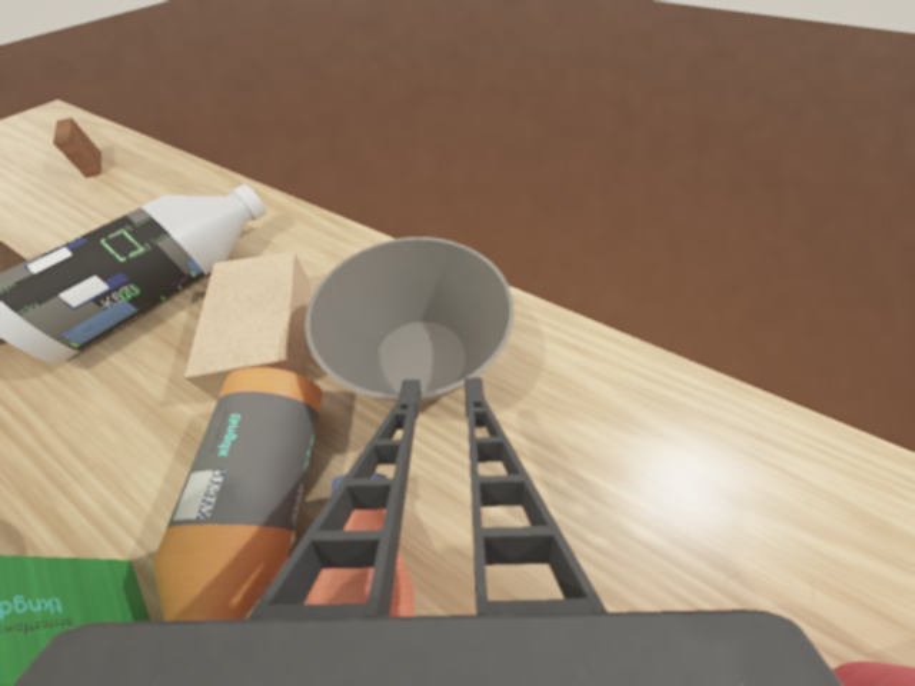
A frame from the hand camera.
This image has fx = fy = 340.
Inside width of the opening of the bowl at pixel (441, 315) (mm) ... 123
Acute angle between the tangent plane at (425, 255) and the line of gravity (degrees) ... 21
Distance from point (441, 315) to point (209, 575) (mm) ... 203
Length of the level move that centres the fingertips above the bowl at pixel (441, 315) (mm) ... 65
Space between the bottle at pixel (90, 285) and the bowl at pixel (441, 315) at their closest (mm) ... 141
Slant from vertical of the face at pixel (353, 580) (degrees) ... 64
